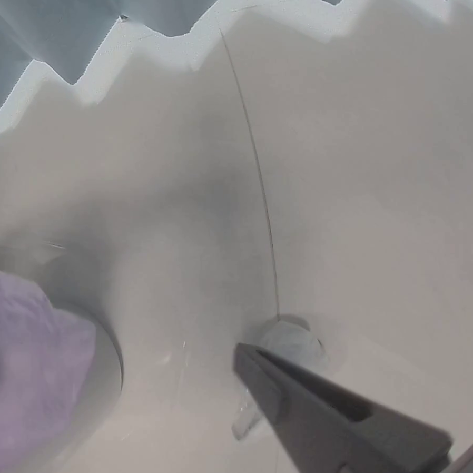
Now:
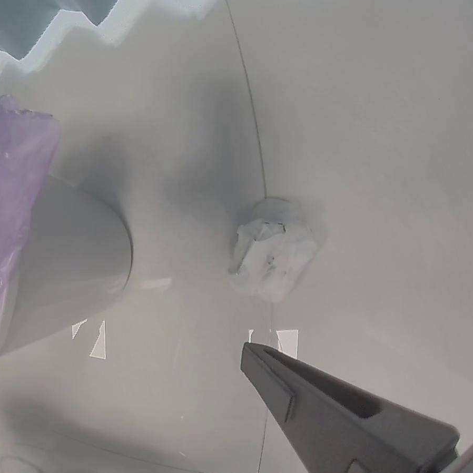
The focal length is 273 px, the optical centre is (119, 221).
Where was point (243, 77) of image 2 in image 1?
[251, 154]
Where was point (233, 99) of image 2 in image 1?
[239, 184]
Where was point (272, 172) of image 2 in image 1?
[285, 281]
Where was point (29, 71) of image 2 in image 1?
[0, 131]
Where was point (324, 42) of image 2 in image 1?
[348, 106]
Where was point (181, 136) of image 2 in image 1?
[177, 232]
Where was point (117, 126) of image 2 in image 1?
[100, 213]
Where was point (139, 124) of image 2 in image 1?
[126, 213]
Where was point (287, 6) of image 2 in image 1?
[301, 56]
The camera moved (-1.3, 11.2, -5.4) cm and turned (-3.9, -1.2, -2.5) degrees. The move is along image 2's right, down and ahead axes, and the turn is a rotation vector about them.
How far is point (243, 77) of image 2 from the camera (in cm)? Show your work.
Match in image 1: (251, 154)
Lens distortion: too large to triangulate
Estimated depth: about 33.1 cm
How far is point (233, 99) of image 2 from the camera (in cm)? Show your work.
Match in image 1: (239, 184)
Lens distortion: too large to triangulate
Estimated depth: about 33.6 cm
